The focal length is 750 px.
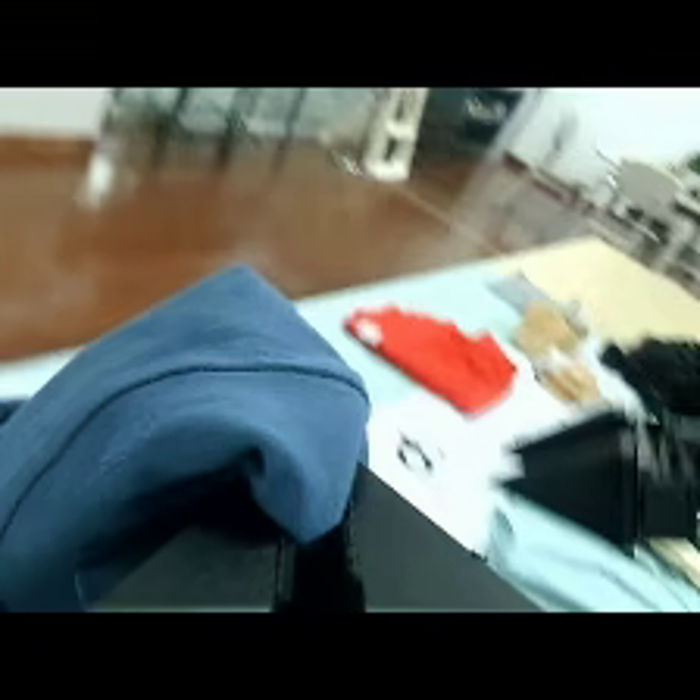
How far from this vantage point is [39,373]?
33.43 inches
